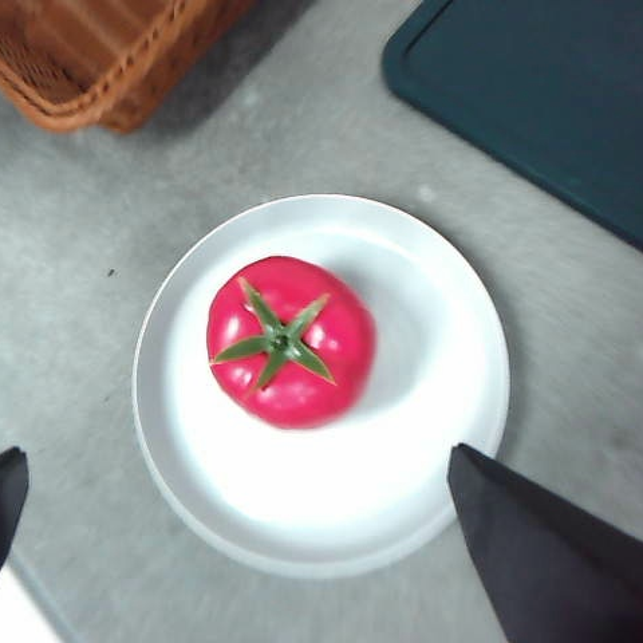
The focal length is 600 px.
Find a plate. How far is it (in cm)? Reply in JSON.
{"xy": [402, 482], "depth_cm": 28.3}
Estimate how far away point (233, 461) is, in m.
0.312
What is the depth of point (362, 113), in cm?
34.3
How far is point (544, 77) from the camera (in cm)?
31.2
